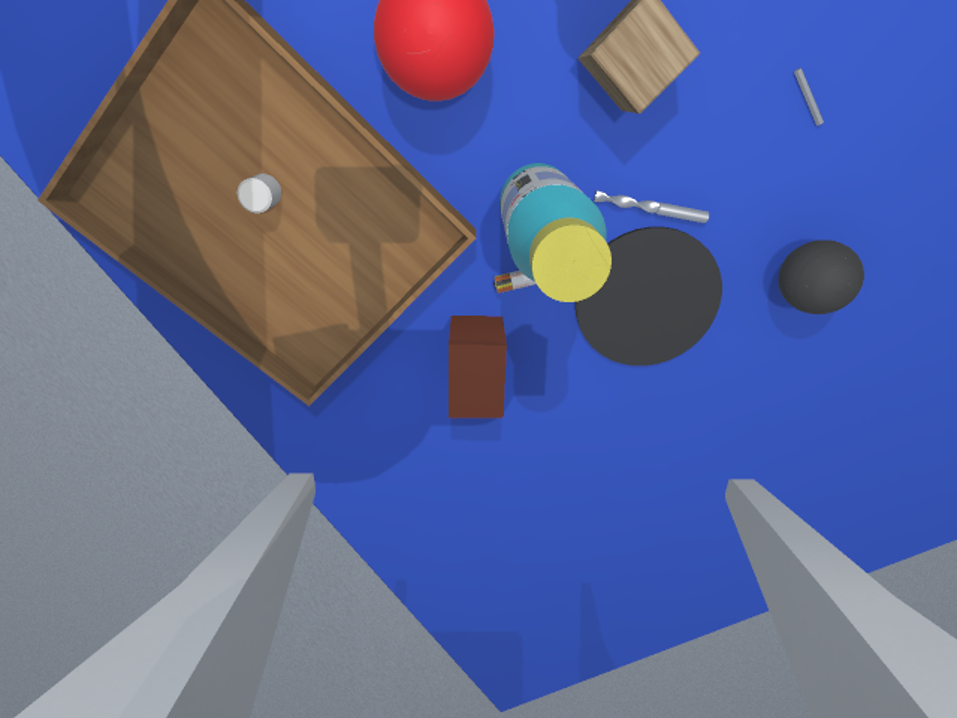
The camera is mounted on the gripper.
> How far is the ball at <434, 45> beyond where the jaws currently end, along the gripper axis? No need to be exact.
180 millimetres.
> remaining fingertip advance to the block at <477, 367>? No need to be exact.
185 millimetres.
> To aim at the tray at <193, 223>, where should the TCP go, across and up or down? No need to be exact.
179 millimetres to the left / 1 millimetre up.
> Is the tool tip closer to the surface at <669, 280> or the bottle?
The bottle.
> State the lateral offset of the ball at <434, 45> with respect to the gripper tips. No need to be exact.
31 millimetres to the left.
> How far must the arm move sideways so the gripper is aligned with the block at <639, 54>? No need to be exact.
63 millimetres to the right.
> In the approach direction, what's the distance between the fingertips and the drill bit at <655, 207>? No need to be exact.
231 millimetres.
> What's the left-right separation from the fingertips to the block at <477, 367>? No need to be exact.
12 millimetres to the left.
